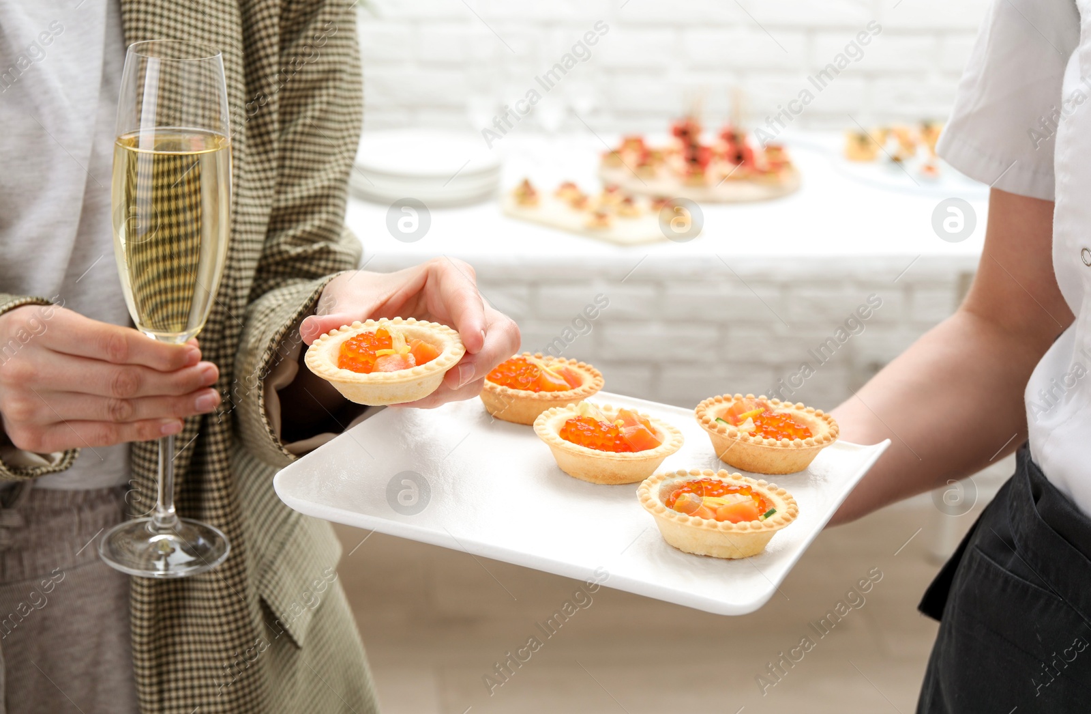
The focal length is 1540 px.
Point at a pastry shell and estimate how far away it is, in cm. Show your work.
Pixel: (714, 530)
Endpoints: (641, 504), (789, 523)
Apparent span = sqrt((789 - 641)**2 + (523 - 504)**2) = 149 px
Physical span ~ 6.8 cm
Depth = focal length * physical span / apparent span = 1540 * 6.8 / 149 = 70.3 cm
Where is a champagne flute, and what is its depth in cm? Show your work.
Pixel: (168, 258)
Endpoints: (163, 577), (177, 44)
Apparent span = sqrt((177 - 163)**2 + (577 - 44)**2) = 533 px
Physical span ~ 24.4 cm
Depth = focal length * physical span / apparent span = 1540 * 24.4 / 533 = 70.5 cm
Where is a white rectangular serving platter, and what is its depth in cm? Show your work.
Pixel: (548, 506)
Endpoints: (281, 471), (814, 536)
Apparent span = sqrt((814 - 281)**2 + (536 - 471)**2) = 537 px
Physical span ~ 25.2 cm
Depth = focal length * physical span / apparent span = 1540 * 25.2 / 537 = 72.3 cm
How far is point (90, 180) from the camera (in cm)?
79.5
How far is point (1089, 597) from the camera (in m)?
0.653
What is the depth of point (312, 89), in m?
0.870
